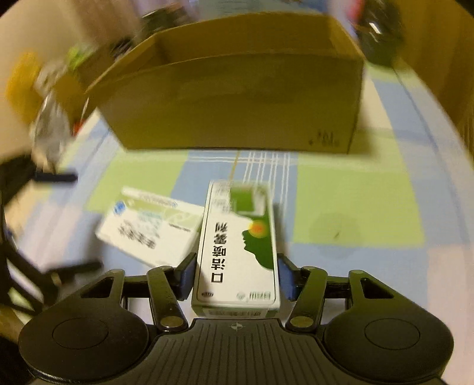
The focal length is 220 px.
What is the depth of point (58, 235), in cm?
26.0
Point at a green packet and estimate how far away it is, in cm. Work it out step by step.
Location: (240, 246)
Edges: (198, 250), (276, 250)
Span in the image = 276 − 198 = 78 px
Real span ≈ 4.7 cm
Depth = focal length × real span / span in the image = 220 × 4.7 / 78 = 13.3 cm
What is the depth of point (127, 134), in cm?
29.2
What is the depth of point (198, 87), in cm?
20.2
